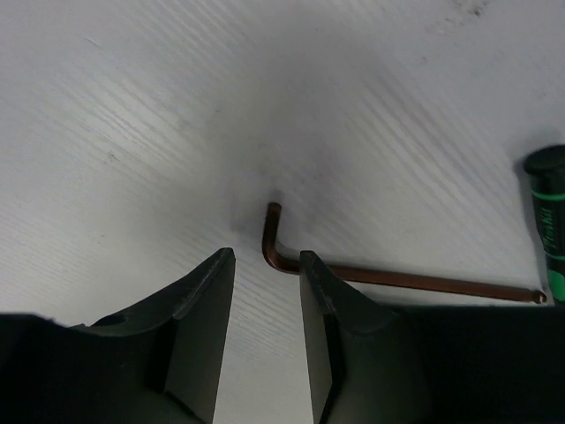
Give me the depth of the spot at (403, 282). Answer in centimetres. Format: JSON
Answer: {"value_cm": 16.8}
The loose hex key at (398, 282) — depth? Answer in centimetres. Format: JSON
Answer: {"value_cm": 16.8}
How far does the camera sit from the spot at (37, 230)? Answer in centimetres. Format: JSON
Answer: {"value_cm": 15.5}
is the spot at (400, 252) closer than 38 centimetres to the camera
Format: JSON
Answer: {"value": true}
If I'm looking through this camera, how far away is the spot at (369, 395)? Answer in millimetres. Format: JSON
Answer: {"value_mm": 52}
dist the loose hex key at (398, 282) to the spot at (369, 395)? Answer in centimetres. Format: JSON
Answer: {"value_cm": 12.5}
